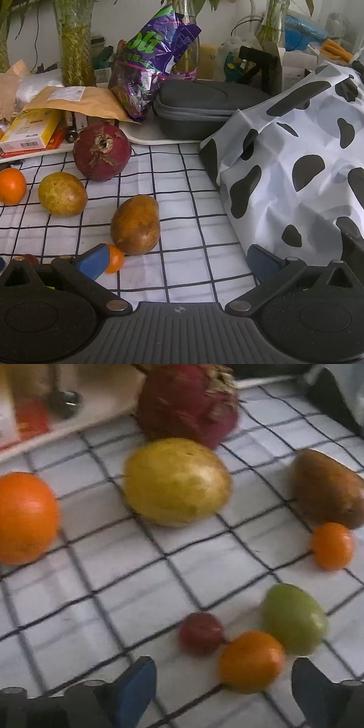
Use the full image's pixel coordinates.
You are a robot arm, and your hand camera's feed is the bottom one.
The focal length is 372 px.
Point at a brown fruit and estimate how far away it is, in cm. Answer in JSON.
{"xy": [332, 488], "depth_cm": 21.4}
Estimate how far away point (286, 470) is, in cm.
26.6
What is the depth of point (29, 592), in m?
0.19
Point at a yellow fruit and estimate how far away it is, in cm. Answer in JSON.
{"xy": [178, 480], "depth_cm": 18.7}
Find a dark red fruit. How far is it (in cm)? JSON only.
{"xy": [189, 398], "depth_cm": 21.3}
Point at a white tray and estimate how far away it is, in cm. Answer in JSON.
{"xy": [108, 413], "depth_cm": 26.7}
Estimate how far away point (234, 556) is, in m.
0.22
